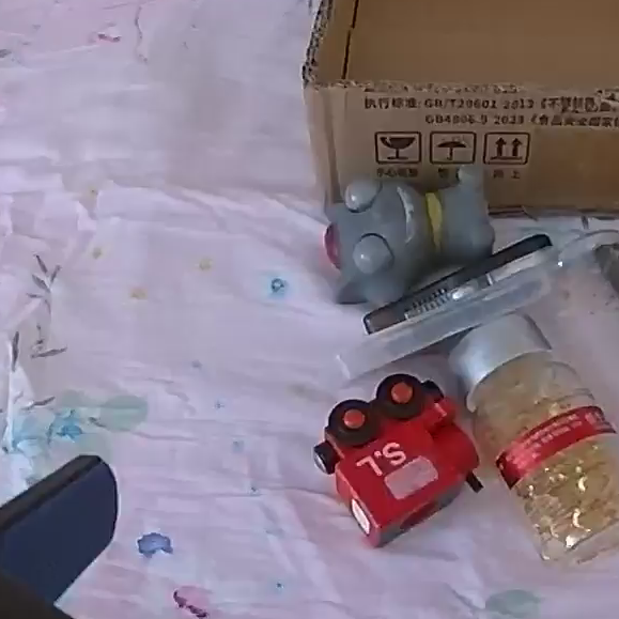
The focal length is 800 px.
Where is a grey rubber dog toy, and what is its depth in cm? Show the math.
Location: (389, 235)
Endpoints: (326, 249), (490, 221)
Span in the image = sqrt((490 - 326)**2 + (249 - 221)**2) = 166 px
Real span ~ 7.1 cm
Distance from the camera = focal length * real span / span in the image = 800 * 7.1 / 166 = 34.2 cm
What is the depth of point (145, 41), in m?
0.470
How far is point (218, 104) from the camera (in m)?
0.428
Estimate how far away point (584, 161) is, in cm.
34.7
